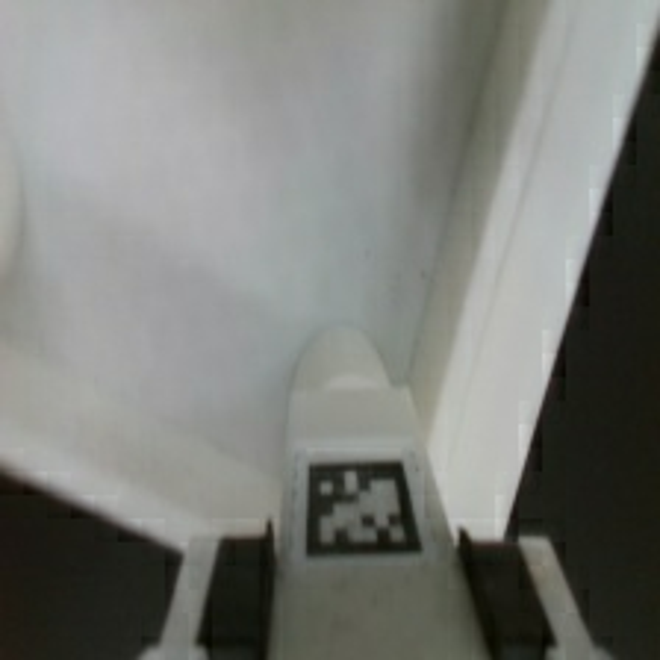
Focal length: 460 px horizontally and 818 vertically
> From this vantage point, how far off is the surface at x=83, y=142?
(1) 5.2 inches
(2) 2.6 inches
1
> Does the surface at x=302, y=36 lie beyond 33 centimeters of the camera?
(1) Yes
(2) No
2
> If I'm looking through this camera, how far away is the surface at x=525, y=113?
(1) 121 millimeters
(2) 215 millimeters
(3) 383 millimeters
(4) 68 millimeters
1
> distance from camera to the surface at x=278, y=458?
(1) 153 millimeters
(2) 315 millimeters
1
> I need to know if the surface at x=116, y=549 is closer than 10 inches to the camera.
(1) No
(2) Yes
2
